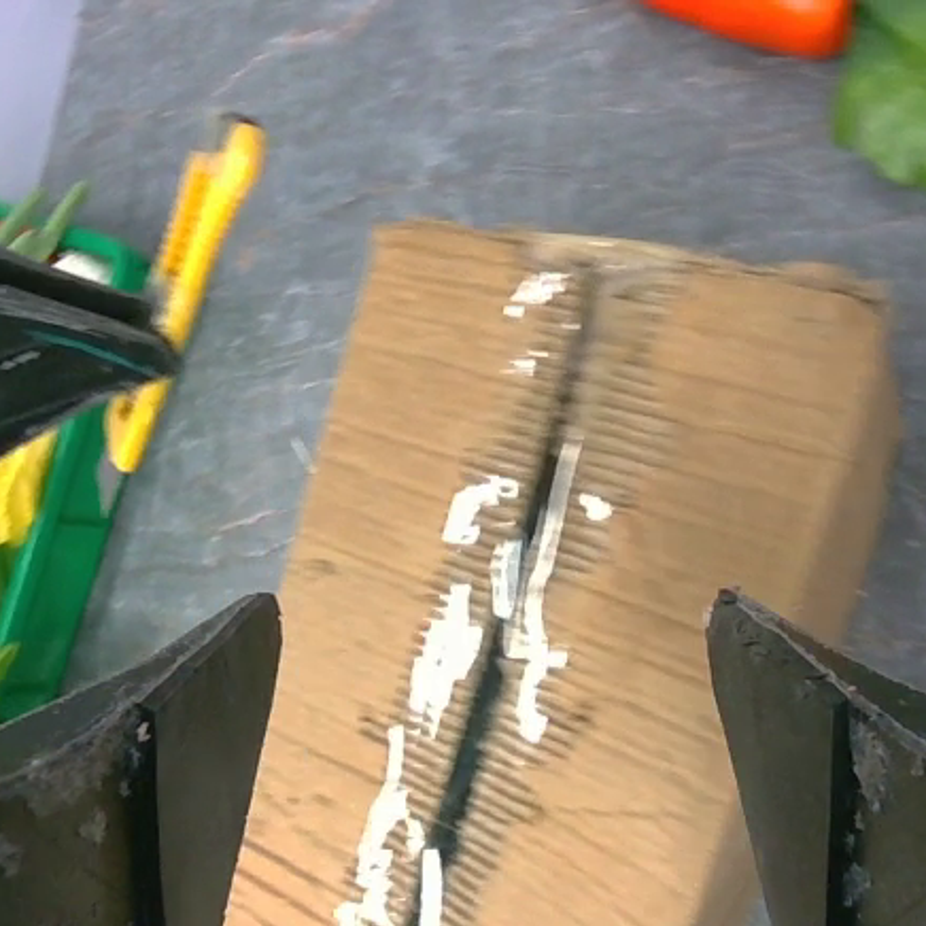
<question>Suppose the picture is rotated 270 degrees counterclockwise. Is the carrot at pixel (808, 30) then in the top or bottom half?
[1] top
[2] bottom</question>
<answer>2</answer>
<question>Suppose someone pokes the carrot at pixel (808, 30) so it slides right in the picture; does it go away from the centre or toward the centre of the frame?
[1] away from the centre
[2] toward the centre</question>
<answer>1</answer>
